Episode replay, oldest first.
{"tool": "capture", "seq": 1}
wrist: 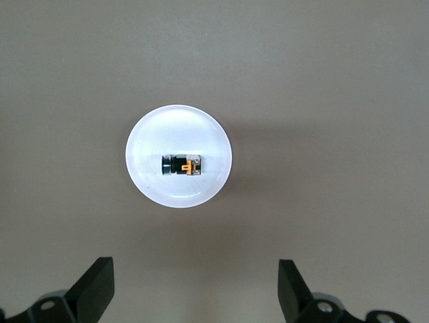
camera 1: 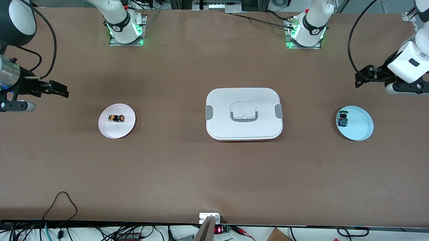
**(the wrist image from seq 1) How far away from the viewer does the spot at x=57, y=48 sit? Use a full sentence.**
Relative to the camera, the spot at x=57, y=48 sits at a depth of 46.6 centimetres.

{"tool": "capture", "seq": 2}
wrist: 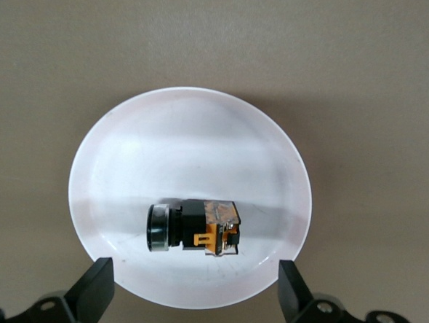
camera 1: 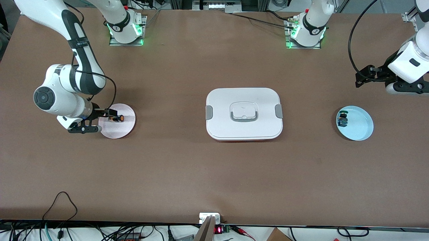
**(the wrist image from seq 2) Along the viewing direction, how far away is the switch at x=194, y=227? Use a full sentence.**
The z-distance from the camera to the switch at x=194, y=227 is 19.9 centimetres.

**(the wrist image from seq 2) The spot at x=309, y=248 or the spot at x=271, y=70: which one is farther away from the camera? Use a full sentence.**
Of the spot at x=309, y=248 and the spot at x=271, y=70, the one with the larger depth is the spot at x=309, y=248.

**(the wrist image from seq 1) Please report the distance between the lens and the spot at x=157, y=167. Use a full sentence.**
The scene depth at the spot at x=157, y=167 is 51.7 centimetres.

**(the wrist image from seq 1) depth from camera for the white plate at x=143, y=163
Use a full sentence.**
The distance between the lens and the white plate at x=143, y=163 is 51.4 centimetres.

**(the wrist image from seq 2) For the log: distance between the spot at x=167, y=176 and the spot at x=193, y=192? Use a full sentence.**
The spot at x=167, y=176 and the spot at x=193, y=192 sit about 2.5 centimetres from each other.

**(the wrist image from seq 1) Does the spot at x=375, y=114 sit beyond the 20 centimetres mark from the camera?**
Yes.

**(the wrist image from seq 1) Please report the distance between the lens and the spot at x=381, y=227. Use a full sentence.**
From the lens, the spot at x=381, y=227 is about 55.1 centimetres away.

